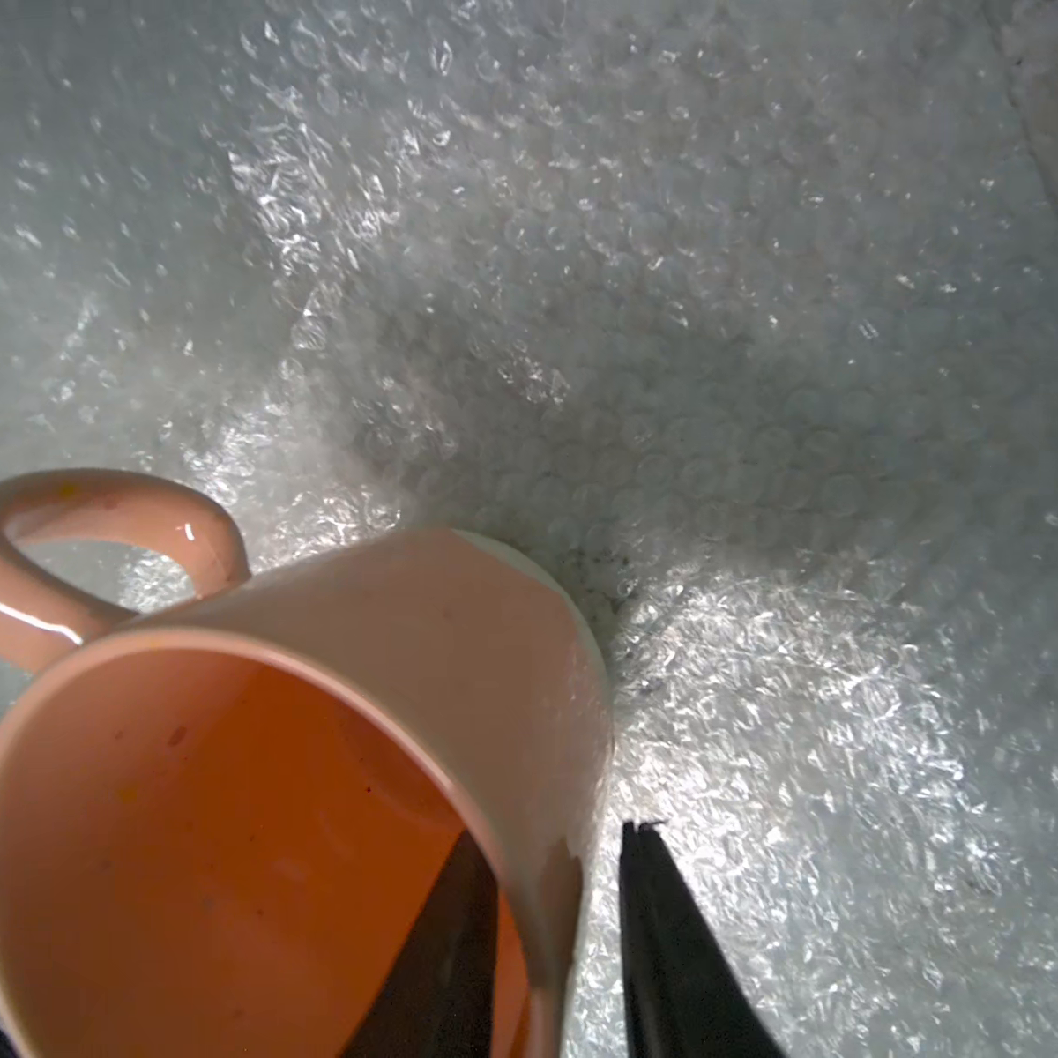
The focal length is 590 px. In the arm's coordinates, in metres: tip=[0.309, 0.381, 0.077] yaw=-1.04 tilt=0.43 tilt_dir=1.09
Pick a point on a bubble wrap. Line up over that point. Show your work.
Bubble wrap: at (739, 412)
Spot straight below the gripper: (547, 863)
Error right in the image ≈ 0.031 m
Error up in the image ≈ 0.071 m
Image right, in the arm's axes = (cos(yaw), sin(yaw)) = (cos(-1.04), sin(-1.04)) = (0.506, -0.862)
Image up, in the arm's axes = (-sin(yaw), cos(yaw)) = (0.862, 0.506)
Move = error right × image right + error up × image up = 0.031 × (0.506, -0.862) + 0.071 × (0.862, 0.506) = (0.077, 0.009) m
Goal = tip + move = (0.309, 0.381) + (0.077, 0.009) = (0.386, 0.390) m
Length of the move = √(0.077² + 0.009²) = 0.078 m
Already lined up (within 0.02 m)? 0.078 ≥ 0.02, so no
